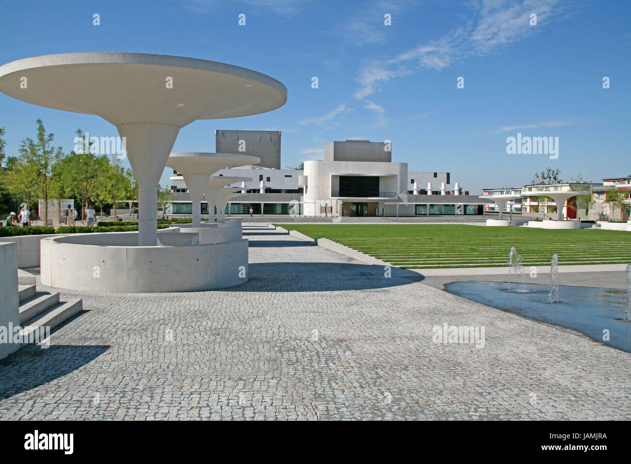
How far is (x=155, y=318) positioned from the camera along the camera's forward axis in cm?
890

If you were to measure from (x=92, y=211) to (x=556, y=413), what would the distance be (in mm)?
32360

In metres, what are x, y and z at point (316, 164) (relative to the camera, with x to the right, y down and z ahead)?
(0.19, -10.68, 75.31)

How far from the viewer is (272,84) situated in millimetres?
11766

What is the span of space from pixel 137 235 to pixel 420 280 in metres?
10.7

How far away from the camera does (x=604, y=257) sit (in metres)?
19.8

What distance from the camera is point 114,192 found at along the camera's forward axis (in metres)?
42.9

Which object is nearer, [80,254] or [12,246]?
[12,246]

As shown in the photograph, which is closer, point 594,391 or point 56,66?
point 594,391

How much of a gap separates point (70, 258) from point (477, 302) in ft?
32.2

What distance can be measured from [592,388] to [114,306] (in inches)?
338

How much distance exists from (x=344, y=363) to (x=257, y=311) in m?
3.48

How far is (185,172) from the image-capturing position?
2698 cm

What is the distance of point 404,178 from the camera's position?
253ft

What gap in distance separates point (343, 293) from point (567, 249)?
16.4 metres

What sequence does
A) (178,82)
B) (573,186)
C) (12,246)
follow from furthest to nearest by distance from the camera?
(573,186) → (178,82) → (12,246)

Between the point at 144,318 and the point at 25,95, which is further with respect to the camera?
the point at 25,95

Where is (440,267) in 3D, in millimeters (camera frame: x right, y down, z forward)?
(4376, 1249, 16719)

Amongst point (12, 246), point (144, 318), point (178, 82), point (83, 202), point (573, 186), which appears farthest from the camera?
point (573, 186)

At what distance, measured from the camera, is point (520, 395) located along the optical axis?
17.4 ft

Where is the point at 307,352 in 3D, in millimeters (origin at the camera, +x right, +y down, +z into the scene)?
(-122, 1734, 6863)

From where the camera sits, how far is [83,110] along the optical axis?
44.6 ft

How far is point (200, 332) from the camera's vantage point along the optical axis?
7918 mm
